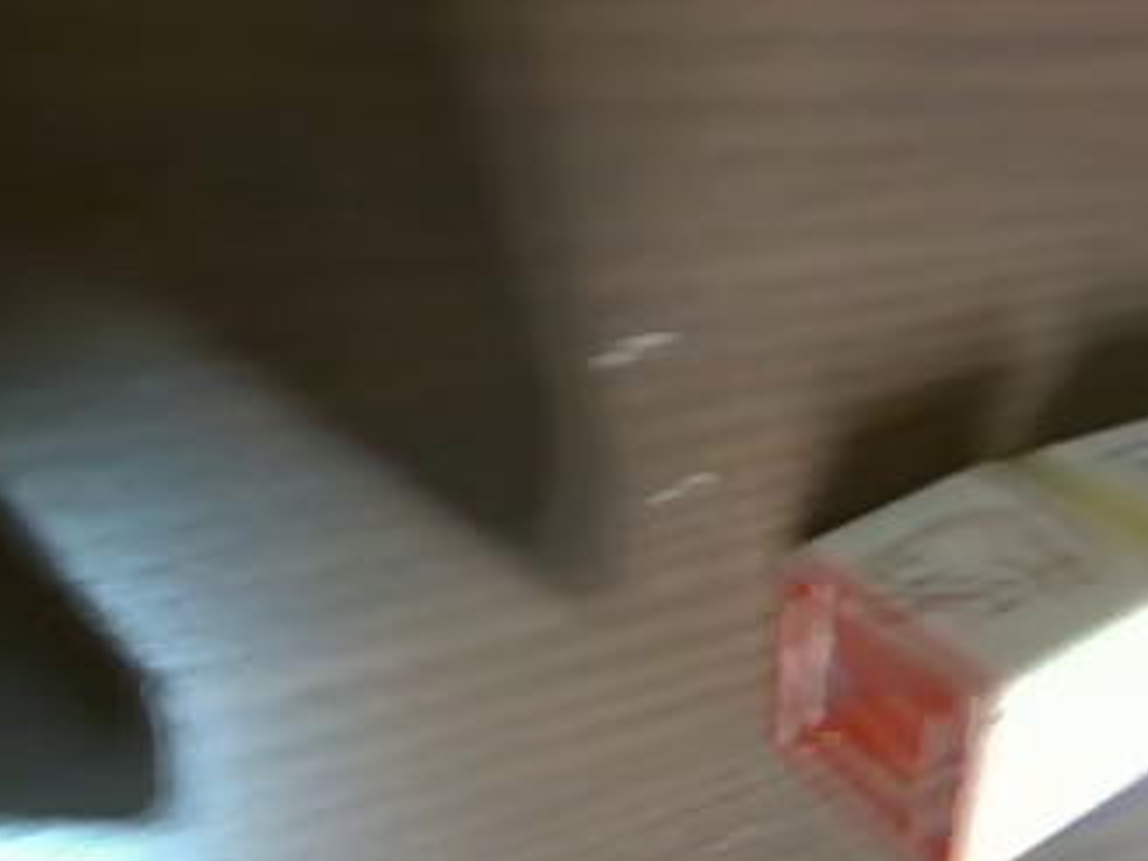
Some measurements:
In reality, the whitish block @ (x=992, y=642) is 5 cm wide.
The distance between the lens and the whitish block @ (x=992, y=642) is 11 cm.
